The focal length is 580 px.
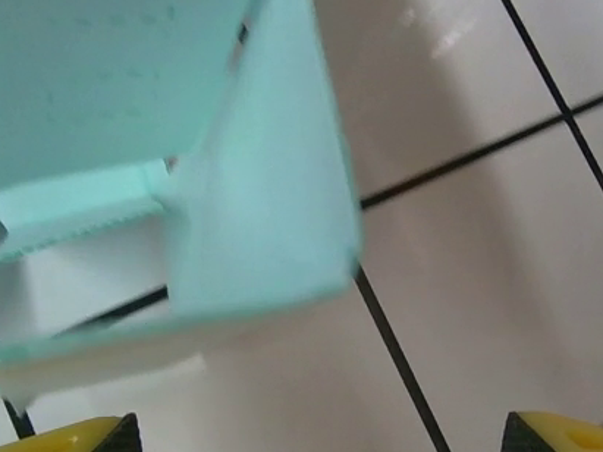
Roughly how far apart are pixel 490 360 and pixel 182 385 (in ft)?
0.31

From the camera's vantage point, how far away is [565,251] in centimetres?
19.6

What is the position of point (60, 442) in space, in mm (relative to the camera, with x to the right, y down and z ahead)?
(-34, 30, 81)

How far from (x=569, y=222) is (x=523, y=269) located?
0.03 metres

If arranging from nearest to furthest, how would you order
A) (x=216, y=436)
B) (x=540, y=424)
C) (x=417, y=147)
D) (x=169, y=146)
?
(x=540, y=424), (x=169, y=146), (x=216, y=436), (x=417, y=147)

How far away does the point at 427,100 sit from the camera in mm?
197

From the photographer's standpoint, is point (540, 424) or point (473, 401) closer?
point (540, 424)

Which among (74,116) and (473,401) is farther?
(473,401)

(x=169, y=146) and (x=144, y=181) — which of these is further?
(x=144, y=181)

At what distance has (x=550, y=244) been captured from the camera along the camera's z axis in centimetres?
19.5

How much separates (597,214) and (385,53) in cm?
9.4

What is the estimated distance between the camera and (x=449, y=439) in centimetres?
17.2

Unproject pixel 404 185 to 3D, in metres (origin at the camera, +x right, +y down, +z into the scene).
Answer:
(0.033, -0.013, 0.187)

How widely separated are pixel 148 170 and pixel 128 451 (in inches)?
3.69

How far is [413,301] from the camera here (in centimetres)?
17.9

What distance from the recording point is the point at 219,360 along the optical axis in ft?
0.53

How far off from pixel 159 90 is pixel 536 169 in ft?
0.48

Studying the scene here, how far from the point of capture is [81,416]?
0.493ft

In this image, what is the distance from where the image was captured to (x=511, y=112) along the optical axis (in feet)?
0.67

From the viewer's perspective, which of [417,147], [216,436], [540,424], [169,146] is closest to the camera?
[540,424]

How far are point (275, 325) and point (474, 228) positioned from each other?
0.07 m

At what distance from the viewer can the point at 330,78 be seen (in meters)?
0.19

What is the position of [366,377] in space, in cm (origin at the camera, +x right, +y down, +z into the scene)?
(1.9, 4.5, 17.0)
